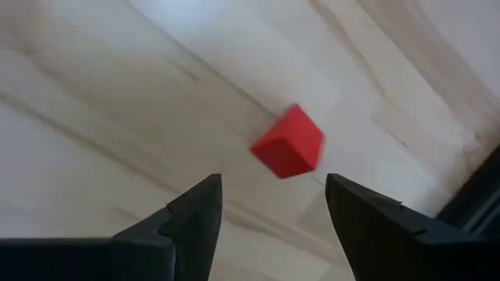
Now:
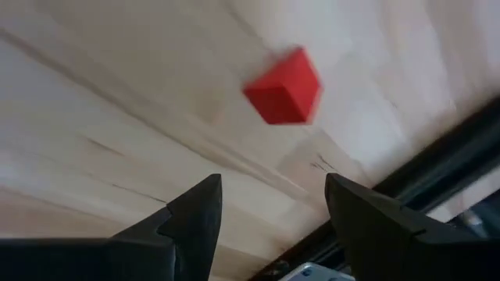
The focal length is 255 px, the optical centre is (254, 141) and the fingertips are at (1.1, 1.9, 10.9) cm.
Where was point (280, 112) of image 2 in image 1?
[287, 163]
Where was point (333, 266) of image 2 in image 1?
out of view
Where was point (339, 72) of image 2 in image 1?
[338, 120]
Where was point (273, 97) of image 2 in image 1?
[276, 149]
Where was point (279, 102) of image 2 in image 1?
[284, 154]
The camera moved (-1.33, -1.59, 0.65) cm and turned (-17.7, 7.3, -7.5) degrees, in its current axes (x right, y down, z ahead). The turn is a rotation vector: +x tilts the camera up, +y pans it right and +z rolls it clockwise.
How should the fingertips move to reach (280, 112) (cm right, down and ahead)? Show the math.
In image 1: (287, 163)
Lens distortion: small
With the camera's turn undone = (287, 163) rotated by (17.7, -7.3, 7.5) degrees = (257, 86)
Disparity in y = 86 - 112 = -26 px
Pixels from centre = 86 - 141 = -55 px
Depth = (focal length * move down - pixels from centre * move ahead) / disparity = (255 * (-1.59) - (-55) * 0.65) / (-26) = (-405.45 - (-35.75)) / (-26) = -369.7 / (-26) = 14.2 cm
Right of the camera = (x - centre x) * depth / focal length = (280 - 254) * 14.2 / 255 = 1.4 cm
Down from the camera = (y - centre y) * depth / focal length = (112 - 141) * 14.2 / 255 = -1.6 cm
Offset = (right, down, depth) - fingertips = (1.4, -1.6, 14.2) - (1.1, 1.9, 10.9) = (0.3, -3.5, 3.3) cm
Between the fingers? no
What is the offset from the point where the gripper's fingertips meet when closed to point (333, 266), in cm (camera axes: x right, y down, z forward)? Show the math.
In image 1: out of view, so can't triangulate
Estimated depth ~ 28.4 cm
Right of the camera ~ 8.9 cm
Down from the camera ~ 14.1 cm
Offset = (right, down, depth) - fingertips = (8.9, 14.1, 28.4) - (1.1, 1.9, 10.9) = (7.8, 12.2, 17.5) cm
Between the fingers? no
